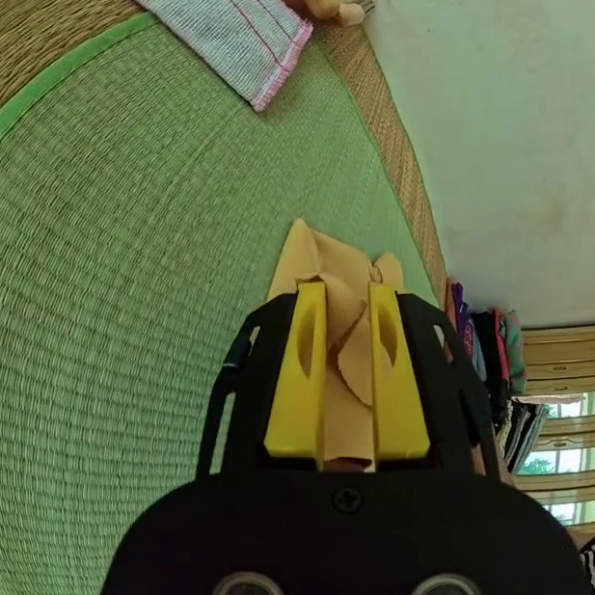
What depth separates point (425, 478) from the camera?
46 millimetres

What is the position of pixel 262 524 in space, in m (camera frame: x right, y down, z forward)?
(-0.009, 0.046, 0.044)

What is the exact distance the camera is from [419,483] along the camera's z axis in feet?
0.149

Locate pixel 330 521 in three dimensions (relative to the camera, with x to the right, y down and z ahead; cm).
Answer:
(0.4, 4.5, 4.3)

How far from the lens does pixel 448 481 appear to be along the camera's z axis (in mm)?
44

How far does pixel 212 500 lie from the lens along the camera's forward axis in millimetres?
49

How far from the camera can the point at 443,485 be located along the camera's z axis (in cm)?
4.4

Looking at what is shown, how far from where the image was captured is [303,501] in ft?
0.155

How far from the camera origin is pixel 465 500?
0.040 m

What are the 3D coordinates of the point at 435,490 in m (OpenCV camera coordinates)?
(0.027, 0.041, 0.043)

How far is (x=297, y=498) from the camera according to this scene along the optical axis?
1.90 inches

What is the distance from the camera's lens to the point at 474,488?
0.041 meters
